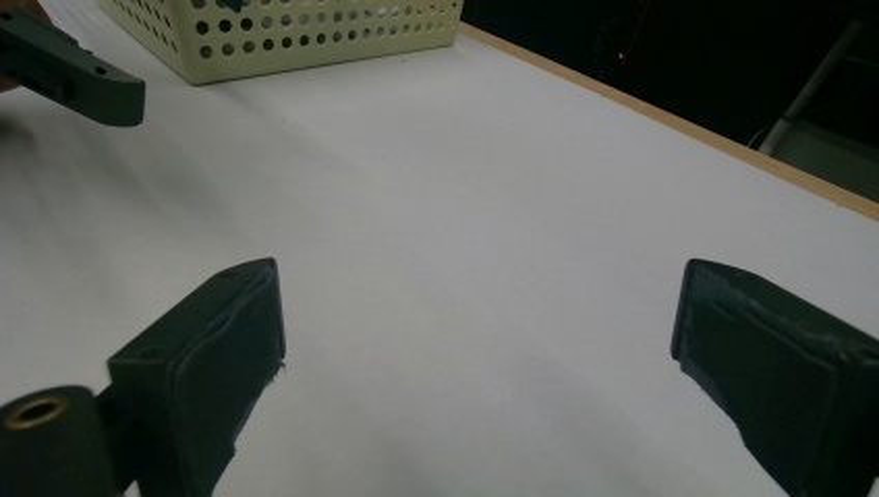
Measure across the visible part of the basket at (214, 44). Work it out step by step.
Physical size: about 27.0 cm
Edges: (139, 42), (450, 42)
Size in pixels = 450 - 139 = 311 px
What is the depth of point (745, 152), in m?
0.423
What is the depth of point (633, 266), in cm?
23.2
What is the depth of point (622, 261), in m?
0.234
